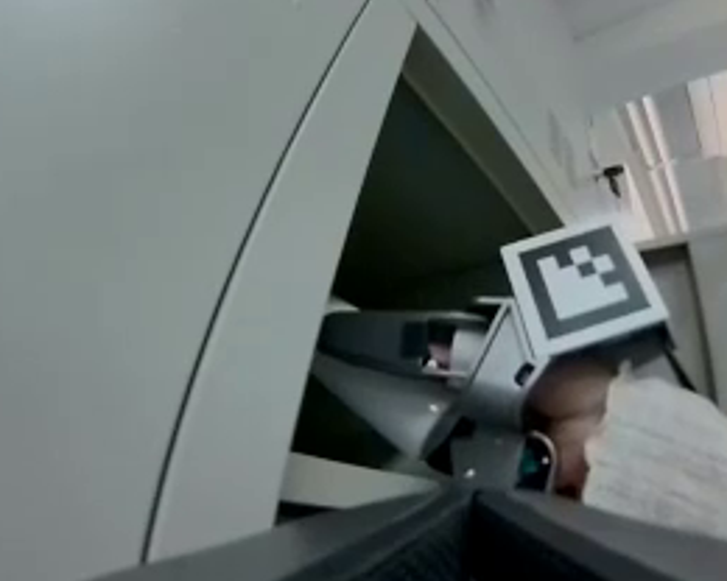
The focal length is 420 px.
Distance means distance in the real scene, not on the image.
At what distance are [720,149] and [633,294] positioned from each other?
4227 mm

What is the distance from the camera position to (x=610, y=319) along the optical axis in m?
0.16

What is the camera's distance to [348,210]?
0.463 ft

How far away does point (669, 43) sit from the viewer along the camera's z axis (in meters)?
1.12

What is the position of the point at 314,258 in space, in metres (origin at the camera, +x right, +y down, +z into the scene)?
(-0.015, -0.010, 0.128)

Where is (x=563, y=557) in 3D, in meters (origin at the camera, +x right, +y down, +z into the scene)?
(0.036, 0.052, 0.066)

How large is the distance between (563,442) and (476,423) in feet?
0.14

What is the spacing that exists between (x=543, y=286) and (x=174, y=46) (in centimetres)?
17.2

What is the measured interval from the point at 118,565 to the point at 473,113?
0.26 meters

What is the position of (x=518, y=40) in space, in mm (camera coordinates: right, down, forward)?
(133, -232, 332)

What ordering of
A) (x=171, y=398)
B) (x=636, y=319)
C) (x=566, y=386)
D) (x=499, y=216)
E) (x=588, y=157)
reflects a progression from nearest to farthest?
(x=171, y=398), (x=636, y=319), (x=566, y=386), (x=499, y=216), (x=588, y=157)

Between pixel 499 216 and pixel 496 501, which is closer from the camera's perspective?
pixel 496 501

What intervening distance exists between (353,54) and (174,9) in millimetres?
75

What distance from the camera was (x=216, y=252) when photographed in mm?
106

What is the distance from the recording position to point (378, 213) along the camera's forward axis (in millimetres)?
389

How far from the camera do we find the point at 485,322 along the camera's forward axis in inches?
7.98

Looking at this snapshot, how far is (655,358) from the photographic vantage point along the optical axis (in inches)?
7.21

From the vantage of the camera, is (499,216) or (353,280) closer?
(499,216)

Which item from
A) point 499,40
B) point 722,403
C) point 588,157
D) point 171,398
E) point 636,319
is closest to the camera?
point 171,398

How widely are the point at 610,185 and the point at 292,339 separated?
18.80 inches

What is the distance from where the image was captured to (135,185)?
0.307 feet

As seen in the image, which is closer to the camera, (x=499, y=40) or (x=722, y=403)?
(x=722, y=403)

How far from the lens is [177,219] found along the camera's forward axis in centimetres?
10.0
